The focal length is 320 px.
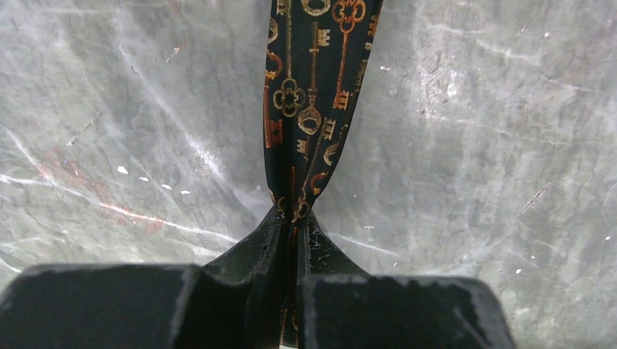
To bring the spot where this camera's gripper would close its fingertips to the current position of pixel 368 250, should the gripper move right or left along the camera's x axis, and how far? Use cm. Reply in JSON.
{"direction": "right", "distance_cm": 3.8}

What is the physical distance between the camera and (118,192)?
0.150 meters

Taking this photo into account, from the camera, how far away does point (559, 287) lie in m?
0.176

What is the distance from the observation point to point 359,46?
11.1 cm

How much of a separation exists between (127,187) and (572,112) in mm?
199

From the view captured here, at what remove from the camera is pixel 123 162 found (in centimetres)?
14.2

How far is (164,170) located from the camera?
0.144m

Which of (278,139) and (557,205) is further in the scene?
(557,205)

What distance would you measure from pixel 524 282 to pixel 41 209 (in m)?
0.259

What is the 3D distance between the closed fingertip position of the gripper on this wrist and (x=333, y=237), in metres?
0.026

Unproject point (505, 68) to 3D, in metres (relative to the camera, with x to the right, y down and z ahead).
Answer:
(0.077, -0.042, 0.121)

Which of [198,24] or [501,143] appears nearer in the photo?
[198,24]

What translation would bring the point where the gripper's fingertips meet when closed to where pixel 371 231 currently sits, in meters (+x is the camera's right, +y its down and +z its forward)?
(0.038, 0.010, 0.010)

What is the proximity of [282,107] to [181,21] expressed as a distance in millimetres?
48

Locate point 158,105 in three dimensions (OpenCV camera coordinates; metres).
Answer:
(-0.062, -0.030, 0.130)

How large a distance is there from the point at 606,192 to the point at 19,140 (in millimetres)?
270

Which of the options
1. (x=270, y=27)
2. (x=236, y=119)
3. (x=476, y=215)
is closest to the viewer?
(x=270, y=27)

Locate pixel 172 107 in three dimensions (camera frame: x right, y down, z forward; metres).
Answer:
(-0.056, -0.029, 0.130)

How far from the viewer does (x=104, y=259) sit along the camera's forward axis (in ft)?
0.559

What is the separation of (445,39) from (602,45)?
0.192ft

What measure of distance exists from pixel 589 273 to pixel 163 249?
9.15 inches

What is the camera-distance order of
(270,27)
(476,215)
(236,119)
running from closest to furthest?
(270,27)
(236,119)
(476,215)

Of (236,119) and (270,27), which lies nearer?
(270,27)

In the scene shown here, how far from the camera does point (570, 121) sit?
0.428 ft

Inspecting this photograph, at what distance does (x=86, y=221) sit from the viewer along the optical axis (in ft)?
0.519

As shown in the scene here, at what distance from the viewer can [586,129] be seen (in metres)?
0.132

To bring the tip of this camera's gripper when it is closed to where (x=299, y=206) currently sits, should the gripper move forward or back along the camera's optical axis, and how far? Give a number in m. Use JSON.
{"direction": "back", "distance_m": 0.022}
